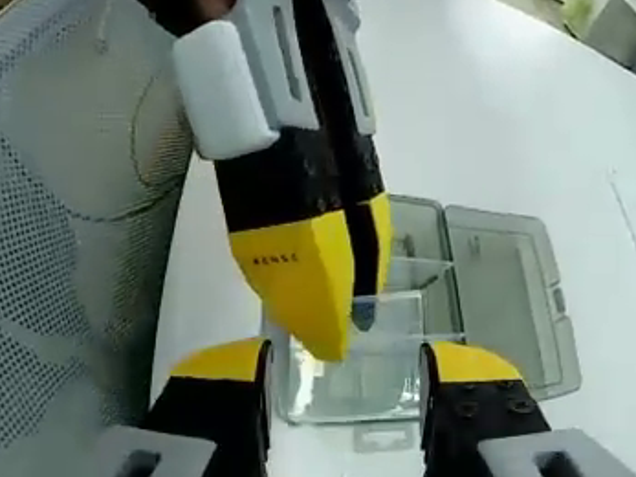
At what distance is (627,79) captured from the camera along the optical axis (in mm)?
778

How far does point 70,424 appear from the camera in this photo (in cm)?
18.6

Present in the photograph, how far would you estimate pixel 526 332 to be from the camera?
28.4cm

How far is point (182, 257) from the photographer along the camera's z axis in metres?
0.27

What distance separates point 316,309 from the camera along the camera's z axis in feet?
0.34

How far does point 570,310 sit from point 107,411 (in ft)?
1.36

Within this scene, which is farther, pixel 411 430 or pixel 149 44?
pixel 149 44

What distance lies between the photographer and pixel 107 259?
0.806 ft

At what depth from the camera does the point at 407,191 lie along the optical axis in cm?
35.2

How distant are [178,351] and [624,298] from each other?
47.7 centimetres

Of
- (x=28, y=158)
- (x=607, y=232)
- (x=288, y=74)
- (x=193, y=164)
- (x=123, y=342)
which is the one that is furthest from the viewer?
(x=607, y=232)

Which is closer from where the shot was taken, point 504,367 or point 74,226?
point 504,367

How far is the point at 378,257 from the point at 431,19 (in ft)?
1.90

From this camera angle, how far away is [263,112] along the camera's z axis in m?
0.08

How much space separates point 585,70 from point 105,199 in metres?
0.94

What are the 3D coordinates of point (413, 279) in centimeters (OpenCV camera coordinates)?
(7.0, 3.2, 28.2)

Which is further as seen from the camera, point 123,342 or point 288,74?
point 123,342

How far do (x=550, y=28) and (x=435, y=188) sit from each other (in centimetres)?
76.3

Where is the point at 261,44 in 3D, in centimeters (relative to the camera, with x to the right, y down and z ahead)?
(-1.3, -4.2, 7.7)

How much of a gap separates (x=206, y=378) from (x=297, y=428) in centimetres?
17.3

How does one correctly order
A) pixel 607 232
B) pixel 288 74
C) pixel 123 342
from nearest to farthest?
pixel 288 74 → pixel 123 342 → pixel 607 232

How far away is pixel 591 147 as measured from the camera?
0.50m

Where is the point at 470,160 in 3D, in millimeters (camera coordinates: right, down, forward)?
(168, -82, 396)
